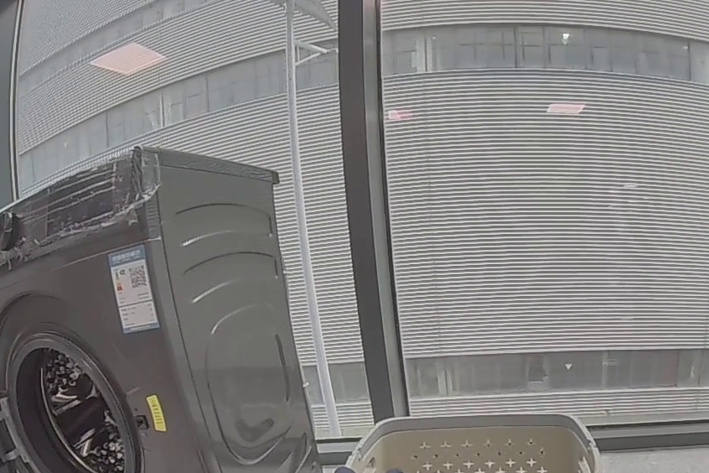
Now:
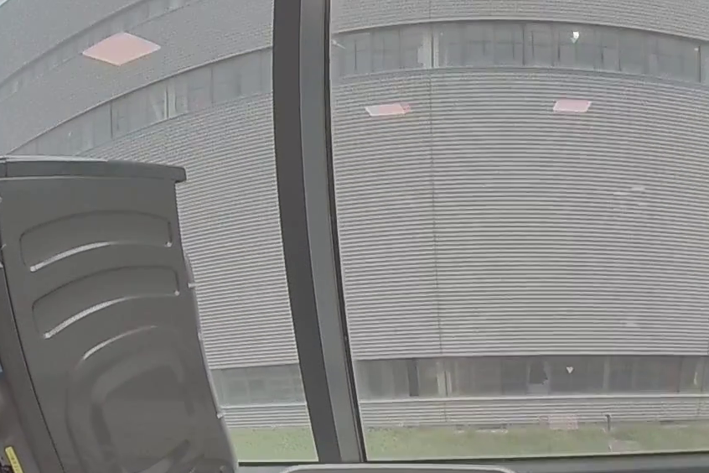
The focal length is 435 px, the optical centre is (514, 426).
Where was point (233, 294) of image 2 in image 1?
[292, 286]
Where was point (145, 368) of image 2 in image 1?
[256, 339]
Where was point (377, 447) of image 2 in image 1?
hidden
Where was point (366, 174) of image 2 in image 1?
[416, 180]
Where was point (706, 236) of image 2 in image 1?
[705, 232]
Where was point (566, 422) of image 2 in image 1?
[589, 395]
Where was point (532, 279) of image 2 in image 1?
[559, 271]
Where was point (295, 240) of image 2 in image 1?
[360, 237]
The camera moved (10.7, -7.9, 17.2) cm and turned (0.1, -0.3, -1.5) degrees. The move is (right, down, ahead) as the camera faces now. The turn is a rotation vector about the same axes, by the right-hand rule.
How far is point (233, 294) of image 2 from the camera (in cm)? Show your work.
In image 1: (292, 286)
Lens distortion: too large to triangulate
Depth ≈ 101.2 cm
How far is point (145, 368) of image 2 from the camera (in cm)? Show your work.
In image 1: (256, 339)
Lens distortion: too large to triangulate
Depth ≈ 53.8 cm
